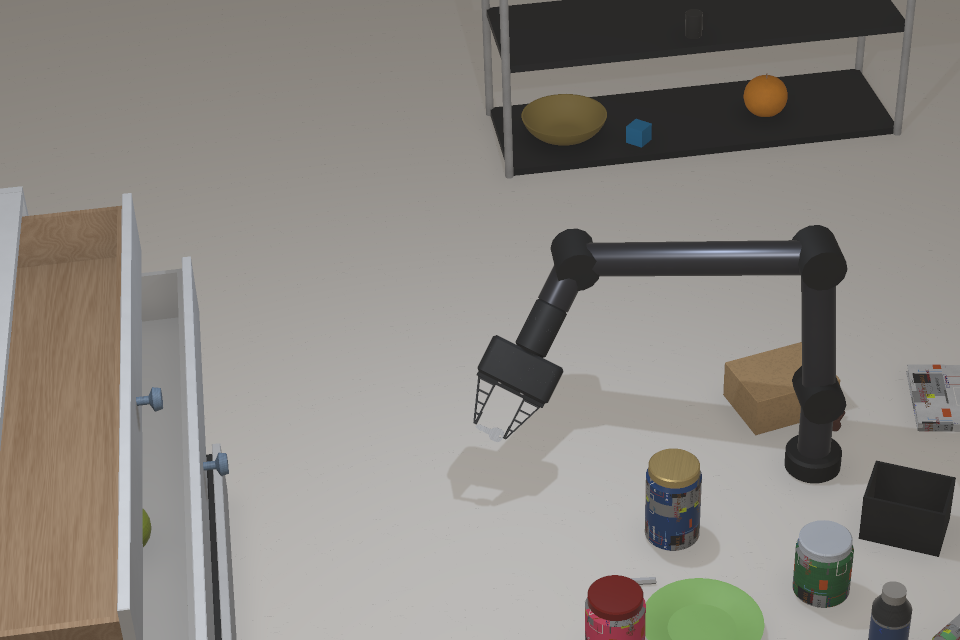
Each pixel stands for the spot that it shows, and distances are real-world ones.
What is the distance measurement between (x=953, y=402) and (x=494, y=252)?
32.15 inches

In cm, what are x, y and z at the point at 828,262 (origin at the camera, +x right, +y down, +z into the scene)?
(45.4, -7.5, 242.6)

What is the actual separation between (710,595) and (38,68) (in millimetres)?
1958

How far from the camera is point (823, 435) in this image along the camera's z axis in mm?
2613

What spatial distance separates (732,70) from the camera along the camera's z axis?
11.924 ft

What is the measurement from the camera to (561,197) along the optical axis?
3284 millimetres

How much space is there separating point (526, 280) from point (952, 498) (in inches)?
33.04

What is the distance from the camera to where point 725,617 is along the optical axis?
7.988 feet

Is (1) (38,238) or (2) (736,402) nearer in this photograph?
(1) (38,238)

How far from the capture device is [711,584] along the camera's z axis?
2.468 m

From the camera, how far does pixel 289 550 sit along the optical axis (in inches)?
101.37

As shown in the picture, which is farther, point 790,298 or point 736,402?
point 790,298

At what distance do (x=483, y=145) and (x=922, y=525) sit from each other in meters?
1.260

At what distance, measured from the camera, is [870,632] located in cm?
236.8

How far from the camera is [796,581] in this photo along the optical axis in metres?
2.447

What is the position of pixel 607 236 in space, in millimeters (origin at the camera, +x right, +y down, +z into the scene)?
(217, -142, 3178)

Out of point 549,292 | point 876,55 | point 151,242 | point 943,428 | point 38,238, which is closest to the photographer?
point 38,238
